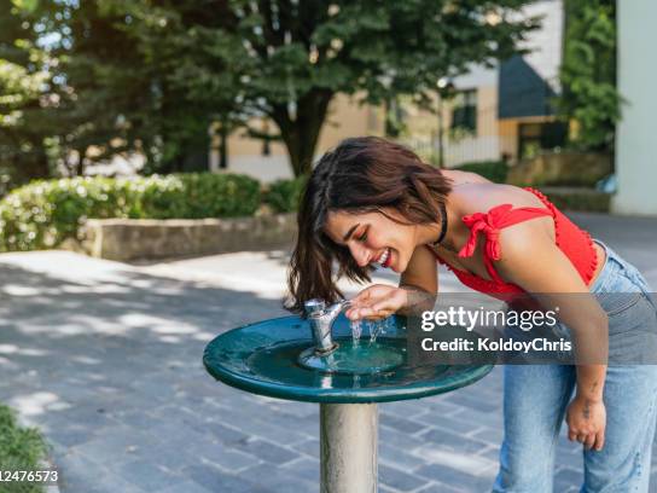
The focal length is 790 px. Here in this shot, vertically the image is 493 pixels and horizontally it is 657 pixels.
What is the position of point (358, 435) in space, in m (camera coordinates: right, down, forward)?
(0.09, 0.57, 2.38)

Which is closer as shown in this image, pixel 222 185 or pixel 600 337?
pixel 600 337

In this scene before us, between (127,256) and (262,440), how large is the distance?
6.90 metres

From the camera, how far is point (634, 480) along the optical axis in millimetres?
2400

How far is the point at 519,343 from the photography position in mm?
2503

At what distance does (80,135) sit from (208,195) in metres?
3.74

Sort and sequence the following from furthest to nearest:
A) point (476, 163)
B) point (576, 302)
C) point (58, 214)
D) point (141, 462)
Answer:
point (476, 163), point (58, 214), point (141, 462), point (576, 302)

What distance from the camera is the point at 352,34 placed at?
12090mm

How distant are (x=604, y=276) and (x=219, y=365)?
1.17 m

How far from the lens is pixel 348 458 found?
93.8 inches

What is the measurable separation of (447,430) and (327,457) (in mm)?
2159

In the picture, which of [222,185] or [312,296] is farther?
[222,185]

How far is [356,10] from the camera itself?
1167 centimetres

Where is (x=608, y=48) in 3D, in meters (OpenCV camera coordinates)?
(5.85, -4.13, 16.48)

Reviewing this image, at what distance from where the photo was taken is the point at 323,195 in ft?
6.95

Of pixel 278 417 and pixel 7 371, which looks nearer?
pixel 278 417

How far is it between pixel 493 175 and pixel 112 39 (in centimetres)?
829

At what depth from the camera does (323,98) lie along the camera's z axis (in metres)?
14.3

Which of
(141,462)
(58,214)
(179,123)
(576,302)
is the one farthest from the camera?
(179,123)

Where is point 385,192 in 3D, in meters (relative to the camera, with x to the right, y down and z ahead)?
(0.15, -0.14, 2.06)

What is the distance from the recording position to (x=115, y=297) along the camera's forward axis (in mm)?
8238

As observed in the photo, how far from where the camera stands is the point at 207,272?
9750mm

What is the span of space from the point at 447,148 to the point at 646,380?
2208cm
